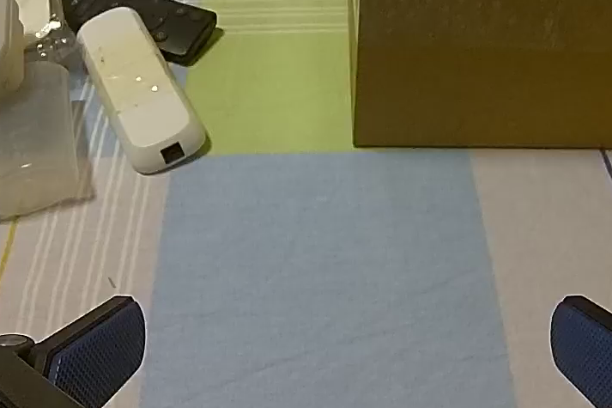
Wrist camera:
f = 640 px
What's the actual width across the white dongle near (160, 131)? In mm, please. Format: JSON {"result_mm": 38}
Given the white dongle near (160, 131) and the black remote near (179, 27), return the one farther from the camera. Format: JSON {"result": "black remote"}
